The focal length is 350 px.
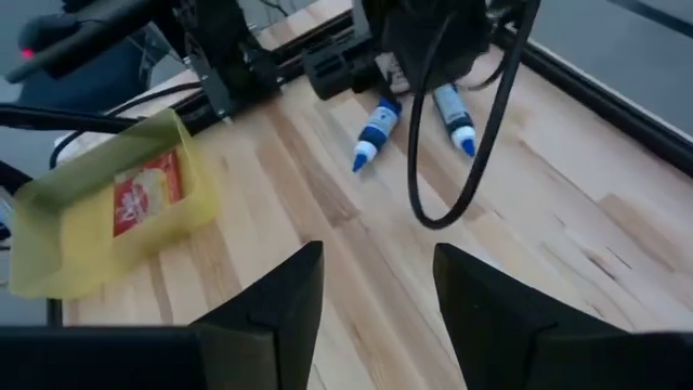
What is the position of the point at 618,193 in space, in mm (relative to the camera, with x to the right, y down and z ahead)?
(300, -4, 387)

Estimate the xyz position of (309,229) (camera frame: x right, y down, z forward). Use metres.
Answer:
(-0.049, 0.041, 0.447)

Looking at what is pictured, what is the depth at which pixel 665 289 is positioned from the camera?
33.2 centimetres

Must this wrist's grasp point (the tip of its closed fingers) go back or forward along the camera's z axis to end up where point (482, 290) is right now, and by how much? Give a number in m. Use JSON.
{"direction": "back", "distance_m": 0.035}

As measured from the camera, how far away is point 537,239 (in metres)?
0.381

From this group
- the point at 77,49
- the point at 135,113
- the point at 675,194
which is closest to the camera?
the point at 675,194

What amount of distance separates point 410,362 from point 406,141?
0.910ft

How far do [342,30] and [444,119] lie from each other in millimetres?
291

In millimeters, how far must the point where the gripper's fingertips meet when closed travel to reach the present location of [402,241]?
310

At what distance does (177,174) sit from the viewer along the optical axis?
525mm

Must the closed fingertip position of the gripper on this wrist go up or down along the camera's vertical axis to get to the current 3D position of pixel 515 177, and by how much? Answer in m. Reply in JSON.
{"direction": "up", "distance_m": 0.042}

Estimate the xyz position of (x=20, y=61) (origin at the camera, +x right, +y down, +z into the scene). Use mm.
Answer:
(-656, -271, 699)

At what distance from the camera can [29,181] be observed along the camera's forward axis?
0.511 m

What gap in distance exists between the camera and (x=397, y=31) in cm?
24.7

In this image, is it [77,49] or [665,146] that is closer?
[665,146]

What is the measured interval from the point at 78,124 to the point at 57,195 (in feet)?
0.428

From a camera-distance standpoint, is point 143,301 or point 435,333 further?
point 143,301

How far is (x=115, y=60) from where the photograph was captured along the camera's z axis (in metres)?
1.305

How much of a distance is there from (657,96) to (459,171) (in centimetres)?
149.2

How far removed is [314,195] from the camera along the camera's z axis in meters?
0.471

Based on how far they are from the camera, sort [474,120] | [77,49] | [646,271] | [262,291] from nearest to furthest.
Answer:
[262,291] < [646,271] < [474,120] < [77,49]

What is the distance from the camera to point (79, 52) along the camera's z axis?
730 mm

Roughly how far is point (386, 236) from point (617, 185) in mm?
266

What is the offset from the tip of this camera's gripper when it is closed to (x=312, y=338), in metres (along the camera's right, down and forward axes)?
(-0.020, 0.018, -0.019)

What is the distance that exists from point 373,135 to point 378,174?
0.169 ft

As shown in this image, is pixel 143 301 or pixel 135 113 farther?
pixel 135 113

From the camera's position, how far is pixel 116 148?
0.530 metres
